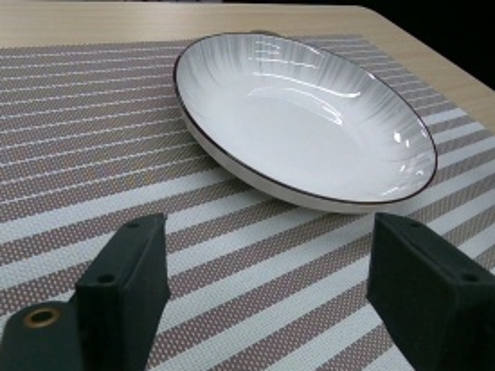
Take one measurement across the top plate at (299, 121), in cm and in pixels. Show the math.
True size ≈ 17.0 cm
Edges: (176, 80), (434, 171)
Size in pixels = √((434 - 176)² + (171 - 80)²) = 274 px
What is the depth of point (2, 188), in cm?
18.9
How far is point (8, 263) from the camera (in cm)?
16.5
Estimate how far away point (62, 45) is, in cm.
28.6
